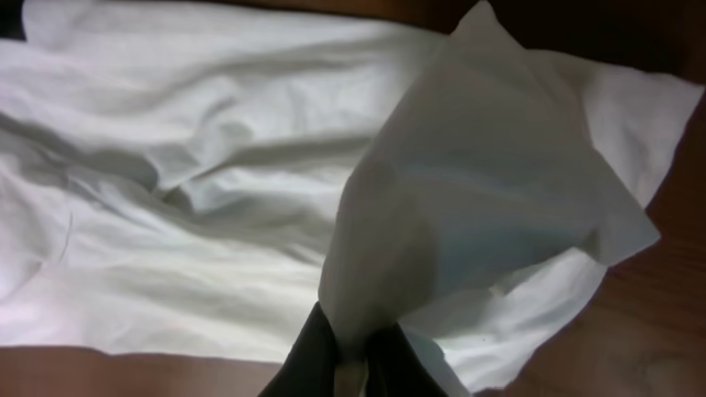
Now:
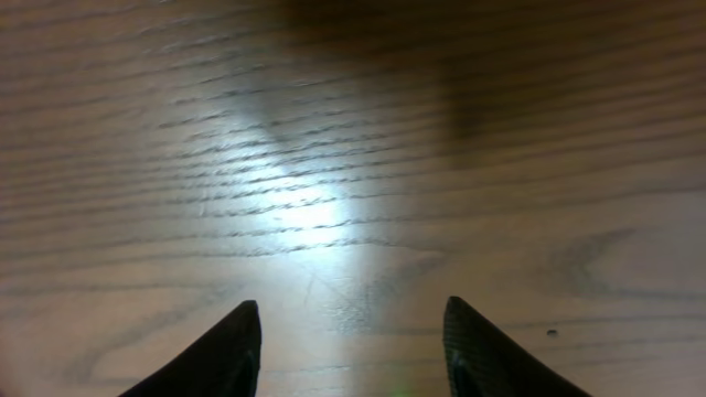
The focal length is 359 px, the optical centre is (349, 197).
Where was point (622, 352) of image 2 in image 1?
out of view
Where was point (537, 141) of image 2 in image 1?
[664, 280]
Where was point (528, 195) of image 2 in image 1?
[641, 309]
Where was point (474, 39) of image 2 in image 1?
[664, 215]
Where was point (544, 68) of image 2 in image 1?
[689, 244]
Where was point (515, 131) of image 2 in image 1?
[656, 270]
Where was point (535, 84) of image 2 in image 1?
[680, 250]
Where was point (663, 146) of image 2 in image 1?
out of view
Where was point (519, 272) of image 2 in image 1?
[607, 357]
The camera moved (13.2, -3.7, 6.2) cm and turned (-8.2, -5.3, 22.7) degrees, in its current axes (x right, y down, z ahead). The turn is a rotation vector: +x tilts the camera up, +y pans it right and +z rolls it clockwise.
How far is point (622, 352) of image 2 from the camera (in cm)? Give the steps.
Same point in image 1: out of view, so can't triangulate
Depth by eye ~ 18.9 cm
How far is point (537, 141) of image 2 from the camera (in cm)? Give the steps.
Same point in image 1: (664, 280)
Lens distortion: small
With the camera's turn undone = (664, 280) rotated by (8.2, 5.3, -22.7) degrees = (727, 88)
Parallax in x = 727 - 537 = 190 px
Pixels from centre = 727 - 349 = 378 px
Depth = (focal length * move right - pixels from centre * move ahead) / parallax = (359 * 13.2 - 378 * 6.2) / 190 = (4738.8 - 2343.6) / 190 = 2395.2 / 190 = 12.6 cm
